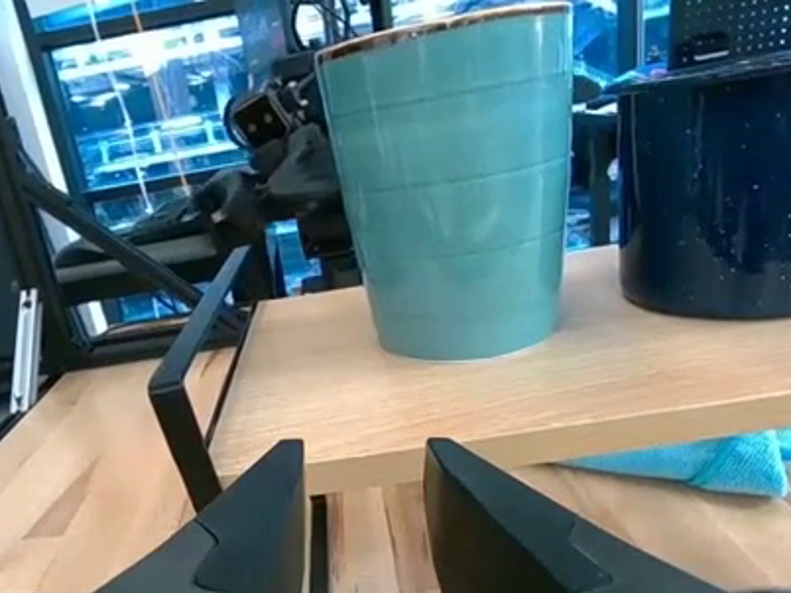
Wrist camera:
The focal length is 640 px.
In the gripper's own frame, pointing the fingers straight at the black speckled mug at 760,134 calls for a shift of 14 cm to the right and 5 cm up.
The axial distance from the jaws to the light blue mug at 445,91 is 13 cm.
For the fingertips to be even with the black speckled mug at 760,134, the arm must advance 13 cm.
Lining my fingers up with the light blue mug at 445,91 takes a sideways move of 3 cm to the right.
